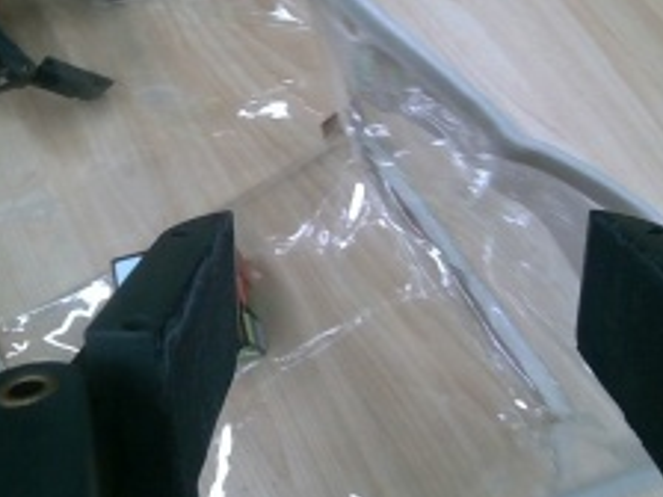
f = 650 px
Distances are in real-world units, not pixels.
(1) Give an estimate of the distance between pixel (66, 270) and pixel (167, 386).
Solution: ~0.322 metres
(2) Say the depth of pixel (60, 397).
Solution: That's 0.064 metres.
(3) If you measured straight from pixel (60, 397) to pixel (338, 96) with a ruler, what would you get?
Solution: I get 0.338 metres.
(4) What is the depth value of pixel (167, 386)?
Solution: 0.068 metres from the camera.
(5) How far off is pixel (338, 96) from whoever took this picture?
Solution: Roughly 0.384 metres.
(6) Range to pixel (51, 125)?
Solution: It's roughly 0.386 metres from the lens.
